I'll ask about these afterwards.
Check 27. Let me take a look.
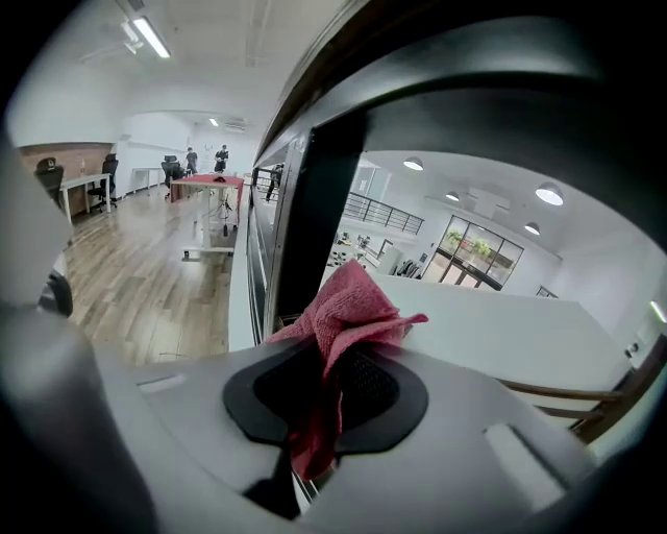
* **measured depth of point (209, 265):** 1.192 m
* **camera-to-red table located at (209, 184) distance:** 0.969 m
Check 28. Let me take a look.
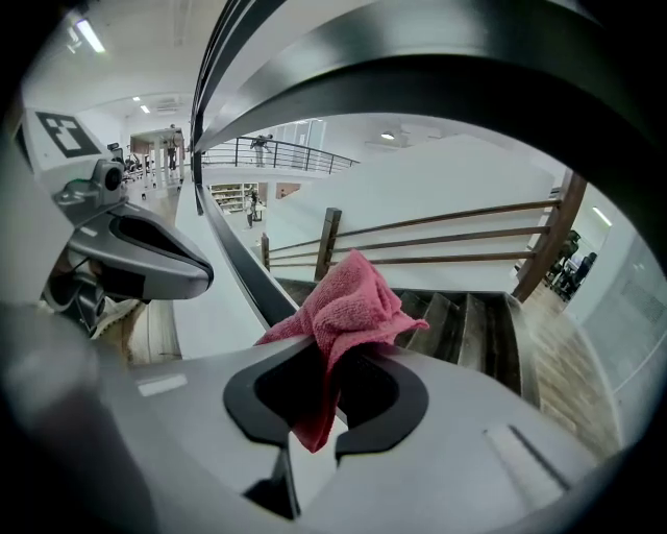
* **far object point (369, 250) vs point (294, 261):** Point (294, 261)
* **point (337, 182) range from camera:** 1.665 m
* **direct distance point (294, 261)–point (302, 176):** 3.378 m
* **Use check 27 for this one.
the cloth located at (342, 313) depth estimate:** 0.095 m
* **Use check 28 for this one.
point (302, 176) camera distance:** 4.623 m
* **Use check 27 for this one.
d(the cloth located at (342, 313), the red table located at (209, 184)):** 1.462 m
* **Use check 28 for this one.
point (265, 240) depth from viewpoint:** 3.270 m
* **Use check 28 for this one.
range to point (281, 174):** 4.106 m
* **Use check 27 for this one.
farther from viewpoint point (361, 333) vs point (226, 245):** Point (226, 245)
